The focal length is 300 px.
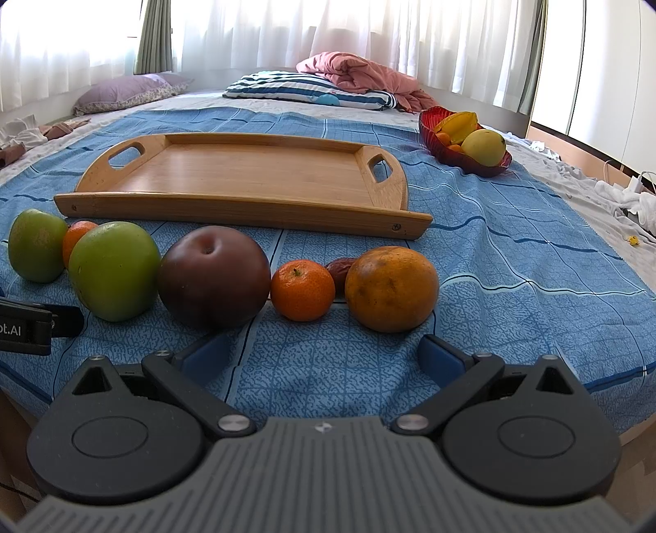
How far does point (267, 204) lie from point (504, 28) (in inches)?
78.10

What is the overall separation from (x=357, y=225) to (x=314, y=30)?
1666 millimetres

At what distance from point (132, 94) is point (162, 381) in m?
1.497

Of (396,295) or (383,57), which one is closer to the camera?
(396,295)

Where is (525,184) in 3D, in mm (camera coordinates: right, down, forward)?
(383, -146, 479)

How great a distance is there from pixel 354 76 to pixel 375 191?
100.2 cm

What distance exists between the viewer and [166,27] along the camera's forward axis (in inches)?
47.01

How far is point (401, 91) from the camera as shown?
1260mm

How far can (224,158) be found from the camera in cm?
38.0

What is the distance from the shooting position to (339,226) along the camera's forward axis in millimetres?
254

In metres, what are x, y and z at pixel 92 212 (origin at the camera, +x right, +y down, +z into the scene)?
(-0.227, -0.048, 0.234)

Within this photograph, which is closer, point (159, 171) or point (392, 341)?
point (392, 341)

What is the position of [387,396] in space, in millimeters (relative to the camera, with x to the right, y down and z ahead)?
(29, 61, 128)

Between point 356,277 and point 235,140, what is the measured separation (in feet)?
1.223

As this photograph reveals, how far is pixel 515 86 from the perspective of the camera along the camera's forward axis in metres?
1.371

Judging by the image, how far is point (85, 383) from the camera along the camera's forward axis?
6.2 cm

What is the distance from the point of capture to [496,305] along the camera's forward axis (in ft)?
0.610

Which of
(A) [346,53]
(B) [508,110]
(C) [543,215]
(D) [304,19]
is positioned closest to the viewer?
(C) [543,215]

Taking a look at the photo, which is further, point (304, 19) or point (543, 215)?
point (304, 19)

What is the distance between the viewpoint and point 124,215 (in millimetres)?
239

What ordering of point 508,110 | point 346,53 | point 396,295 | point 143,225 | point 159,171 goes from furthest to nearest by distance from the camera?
point 508,110, point 346,53, point 159,171, point 143,225, point 396,295

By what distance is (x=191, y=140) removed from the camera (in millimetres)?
430

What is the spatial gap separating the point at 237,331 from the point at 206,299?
0.089ft
